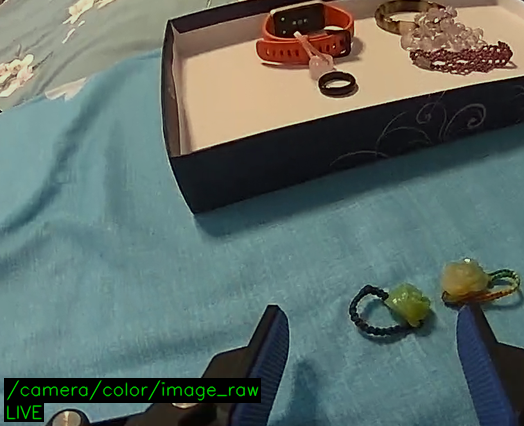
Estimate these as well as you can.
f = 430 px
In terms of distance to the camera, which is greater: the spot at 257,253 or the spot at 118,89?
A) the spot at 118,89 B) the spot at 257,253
A)

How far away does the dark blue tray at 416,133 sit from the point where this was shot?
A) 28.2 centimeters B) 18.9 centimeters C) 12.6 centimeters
B)

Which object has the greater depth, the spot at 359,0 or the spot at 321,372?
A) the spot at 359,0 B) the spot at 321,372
A)

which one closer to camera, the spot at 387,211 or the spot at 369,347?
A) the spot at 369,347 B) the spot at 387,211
A)

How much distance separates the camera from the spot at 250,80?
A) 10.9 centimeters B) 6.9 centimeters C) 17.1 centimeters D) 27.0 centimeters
D)

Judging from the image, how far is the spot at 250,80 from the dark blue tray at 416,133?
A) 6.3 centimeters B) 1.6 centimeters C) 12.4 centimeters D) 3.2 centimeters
C)

